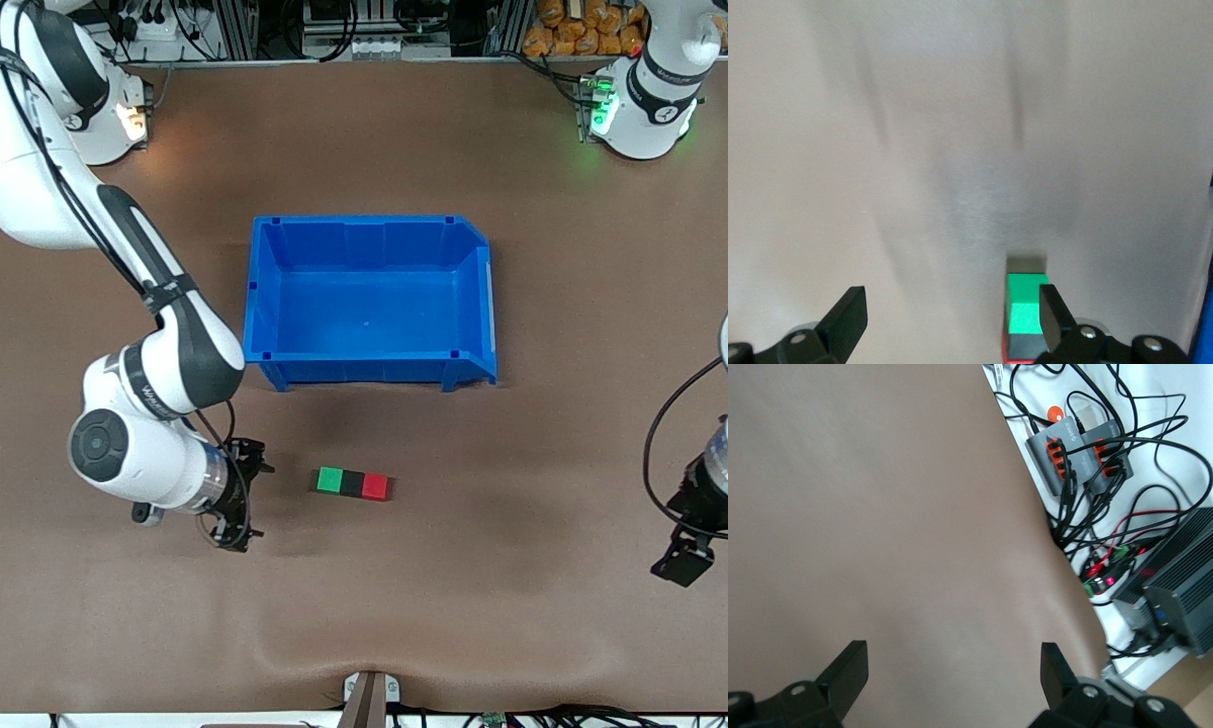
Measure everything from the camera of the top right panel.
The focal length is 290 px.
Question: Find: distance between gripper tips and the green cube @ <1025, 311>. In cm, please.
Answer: 9.6 centimeters

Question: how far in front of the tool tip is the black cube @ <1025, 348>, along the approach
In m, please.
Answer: 0.096 meters

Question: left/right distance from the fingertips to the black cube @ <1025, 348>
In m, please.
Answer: Right by 0.061 meters

